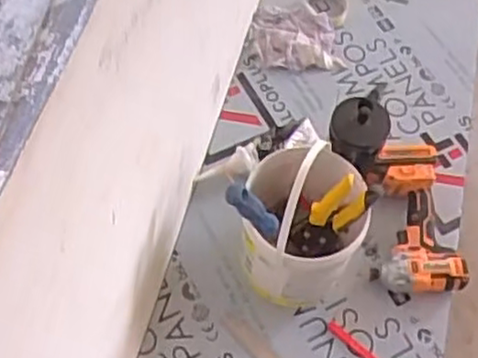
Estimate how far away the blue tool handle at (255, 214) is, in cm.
93.4
